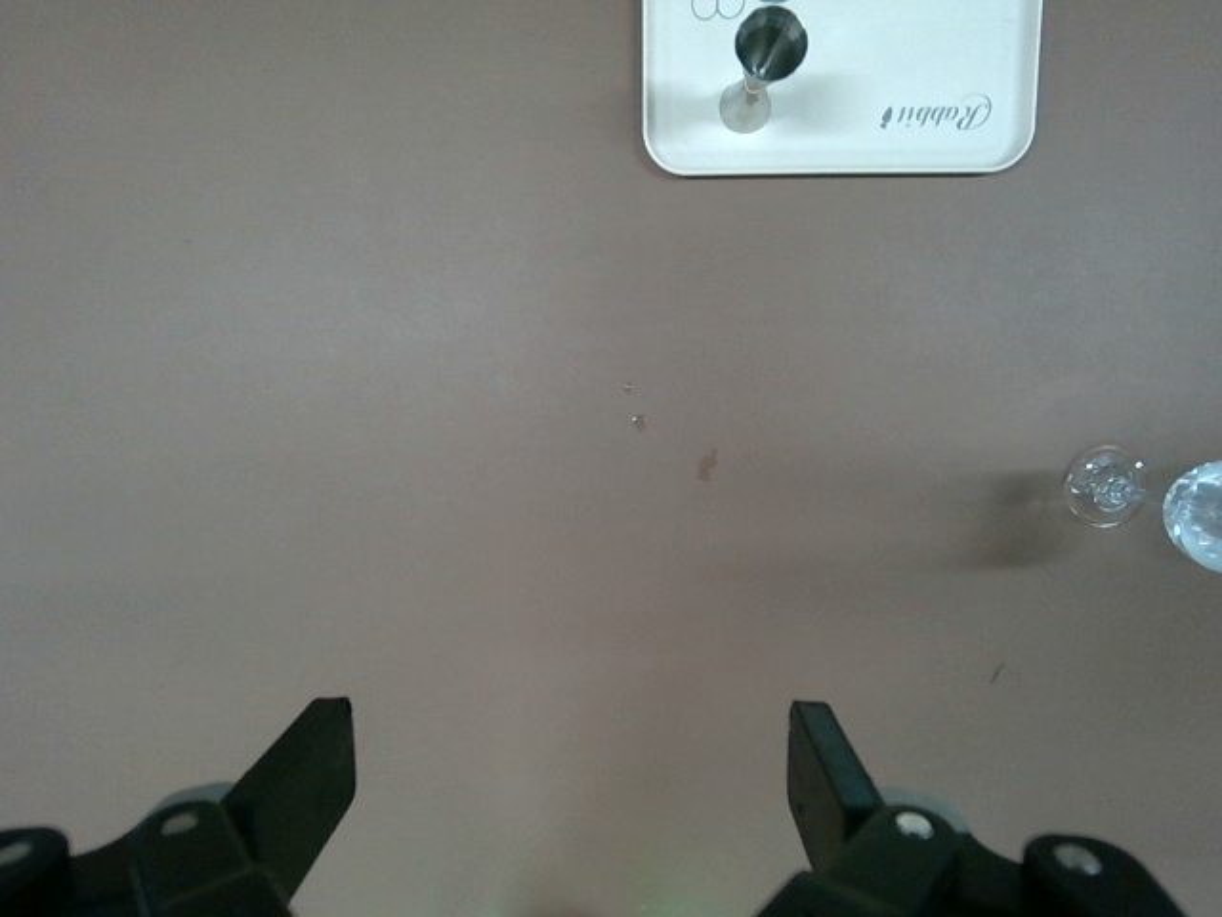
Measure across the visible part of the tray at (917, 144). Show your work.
True size ~ 31.3 cm
Edges: (642, 88), (1037, 88)
Apparent size = 1037 - 642 = 395 px
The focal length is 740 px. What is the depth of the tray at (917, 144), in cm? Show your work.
Depth = focal length * true size / apparent size = 740 * 31.3 / 395 = 58.6 cm
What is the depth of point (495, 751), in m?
0.663
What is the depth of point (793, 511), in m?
0.630
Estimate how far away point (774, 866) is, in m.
0.670
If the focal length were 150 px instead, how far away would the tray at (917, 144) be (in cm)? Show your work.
Depth = focal length * true size / apparent size = 150 * 31.3 / 395 = 11.9 cm
